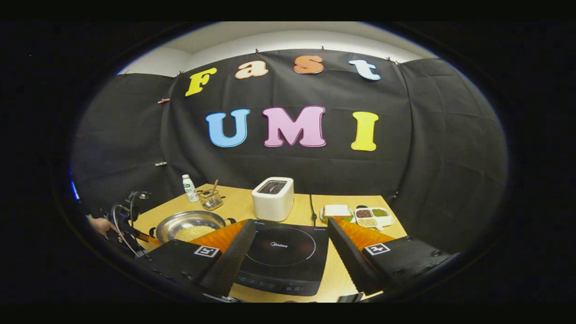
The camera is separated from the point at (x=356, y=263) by 6 cm.
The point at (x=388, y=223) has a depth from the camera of 39 cm.
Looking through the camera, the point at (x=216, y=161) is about 96 cm away.
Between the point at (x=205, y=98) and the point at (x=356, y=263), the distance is 116 cm.
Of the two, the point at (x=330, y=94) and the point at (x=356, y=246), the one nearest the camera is the point at (x=356, y=246).
